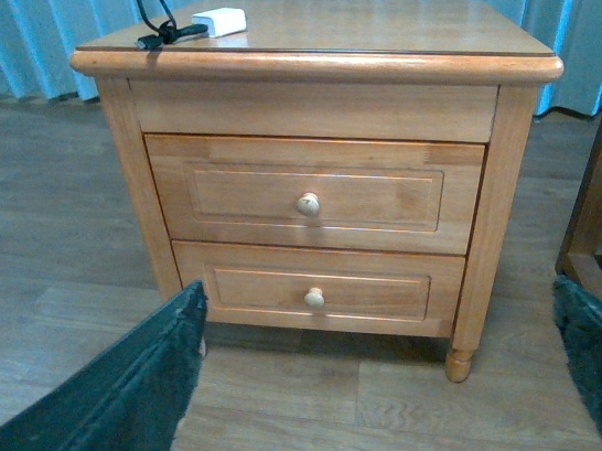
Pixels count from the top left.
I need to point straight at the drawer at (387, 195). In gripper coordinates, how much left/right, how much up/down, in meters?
The sideways and vertical offset from the gripper's axis to the drawer at (387, 195) is 0.049m to the right and 0.181m down.

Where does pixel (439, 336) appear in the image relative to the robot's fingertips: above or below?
Pixel (439, 336) appears below the robot's fingertips in the image.

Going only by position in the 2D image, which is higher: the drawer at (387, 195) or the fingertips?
The drawer at (387, 195) is higher in the 2D image.

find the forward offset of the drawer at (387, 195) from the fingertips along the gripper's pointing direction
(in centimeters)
In the pointing direction, the distance still to close between the jaws and the drawer at (387, 195) is 35.1cm.

